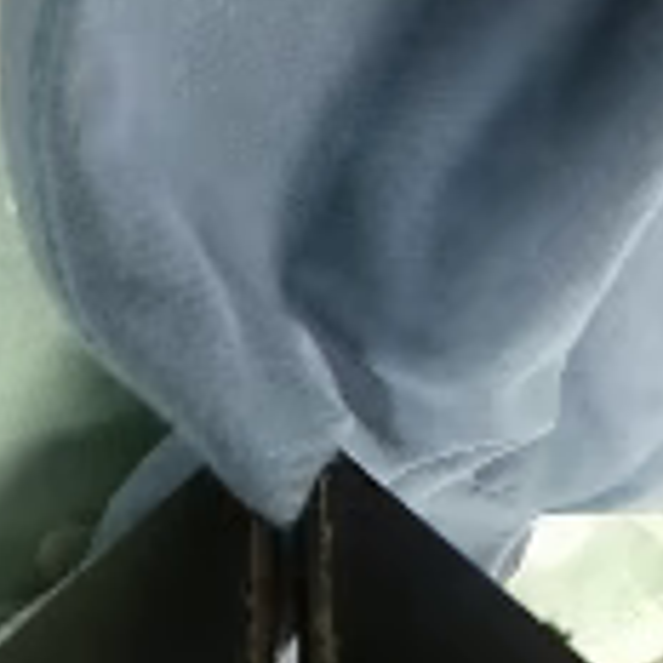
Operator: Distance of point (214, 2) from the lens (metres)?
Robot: 0.161 metres
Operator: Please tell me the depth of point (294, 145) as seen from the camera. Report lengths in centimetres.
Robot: 18.3 centimetres
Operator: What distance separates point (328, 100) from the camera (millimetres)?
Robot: 182 millimetres
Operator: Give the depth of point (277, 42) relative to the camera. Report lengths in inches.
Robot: 6.7 inches
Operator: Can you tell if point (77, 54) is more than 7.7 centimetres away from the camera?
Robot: yes
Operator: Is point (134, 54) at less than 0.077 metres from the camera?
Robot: no
